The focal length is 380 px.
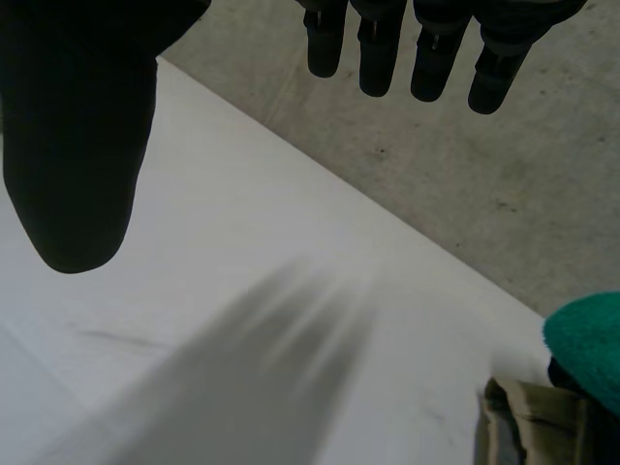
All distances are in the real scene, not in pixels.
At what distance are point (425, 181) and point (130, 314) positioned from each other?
1.663 ft

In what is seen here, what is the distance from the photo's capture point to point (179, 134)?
46.4cm

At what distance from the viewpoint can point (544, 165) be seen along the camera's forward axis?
1.771 ft

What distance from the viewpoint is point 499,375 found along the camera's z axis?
0.361 m

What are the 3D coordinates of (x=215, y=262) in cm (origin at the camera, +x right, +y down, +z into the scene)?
(-7.0, 2.5, 29.3)

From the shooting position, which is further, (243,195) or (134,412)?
(243,195)

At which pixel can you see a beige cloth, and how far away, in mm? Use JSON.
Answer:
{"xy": [528, 426], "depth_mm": 243}

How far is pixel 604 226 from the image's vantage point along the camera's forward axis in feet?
1.734

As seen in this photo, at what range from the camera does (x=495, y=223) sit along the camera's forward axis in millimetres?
585

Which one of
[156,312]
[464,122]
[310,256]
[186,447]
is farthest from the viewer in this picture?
[464,122]

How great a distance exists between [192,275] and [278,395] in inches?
4.00

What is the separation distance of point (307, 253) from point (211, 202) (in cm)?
10.4

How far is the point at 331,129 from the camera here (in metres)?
0.653

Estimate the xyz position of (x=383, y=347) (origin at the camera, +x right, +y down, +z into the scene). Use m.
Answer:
(0.062, 0.095, 0.307)

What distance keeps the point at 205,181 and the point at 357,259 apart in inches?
7.15

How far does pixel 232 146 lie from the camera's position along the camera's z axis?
1.706ft

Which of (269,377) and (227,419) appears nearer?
(227,419)

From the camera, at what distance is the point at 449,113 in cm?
57.4
